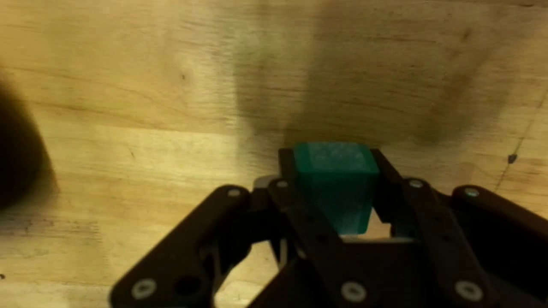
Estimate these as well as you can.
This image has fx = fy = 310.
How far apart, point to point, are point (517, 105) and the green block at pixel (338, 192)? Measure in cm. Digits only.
10.9
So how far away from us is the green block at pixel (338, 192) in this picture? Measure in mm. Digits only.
144
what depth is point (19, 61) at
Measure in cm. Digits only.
17.3
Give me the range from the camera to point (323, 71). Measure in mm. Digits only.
164
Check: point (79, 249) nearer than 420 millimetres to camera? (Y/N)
Y
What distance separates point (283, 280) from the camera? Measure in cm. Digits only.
8.2
